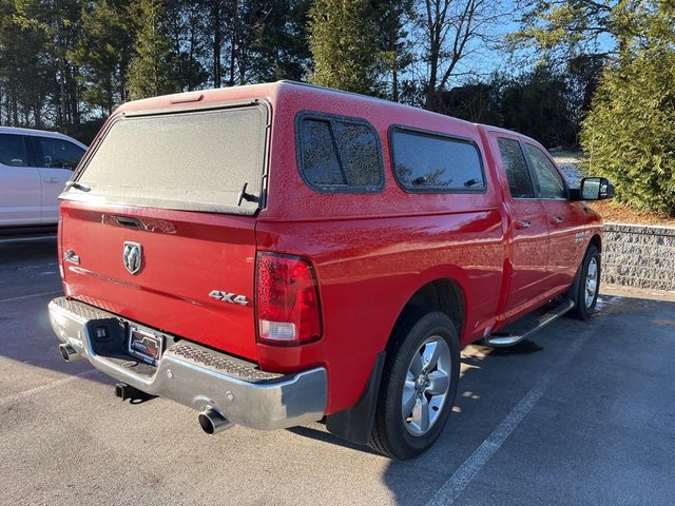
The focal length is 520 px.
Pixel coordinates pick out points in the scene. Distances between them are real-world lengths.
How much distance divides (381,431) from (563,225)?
10.4 ft

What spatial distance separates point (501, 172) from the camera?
13.1 ft

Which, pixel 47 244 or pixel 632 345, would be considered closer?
pixel 632 345

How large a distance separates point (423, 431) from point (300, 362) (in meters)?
1.20

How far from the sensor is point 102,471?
284 cm

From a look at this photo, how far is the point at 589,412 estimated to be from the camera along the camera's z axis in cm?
376

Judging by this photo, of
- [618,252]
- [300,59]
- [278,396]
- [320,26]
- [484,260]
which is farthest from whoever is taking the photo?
[300,59]

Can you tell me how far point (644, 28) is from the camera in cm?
1013

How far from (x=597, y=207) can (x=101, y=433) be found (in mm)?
9633

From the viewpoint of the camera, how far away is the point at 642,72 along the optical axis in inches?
342

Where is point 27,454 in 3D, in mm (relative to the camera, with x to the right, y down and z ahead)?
(-1780, 1161, 2975)

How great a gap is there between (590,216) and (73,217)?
16.8 feet

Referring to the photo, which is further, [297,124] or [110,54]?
[110,54]

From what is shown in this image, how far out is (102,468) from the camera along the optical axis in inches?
113

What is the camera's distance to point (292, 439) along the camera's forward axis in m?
3.25

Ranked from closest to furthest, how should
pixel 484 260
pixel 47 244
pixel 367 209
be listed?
pixel 367 209 → pixel 484 260 → pixel 47 244

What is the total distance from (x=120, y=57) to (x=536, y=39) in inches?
738

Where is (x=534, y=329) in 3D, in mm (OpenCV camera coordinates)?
(1604, 624, 4219)

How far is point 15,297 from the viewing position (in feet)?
20.5

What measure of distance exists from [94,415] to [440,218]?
260 cm

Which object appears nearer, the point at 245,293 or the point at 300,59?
the point at 245,293

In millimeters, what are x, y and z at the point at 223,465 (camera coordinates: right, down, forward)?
(-648, 1203, 2930)

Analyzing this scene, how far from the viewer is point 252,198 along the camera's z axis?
2.28 m
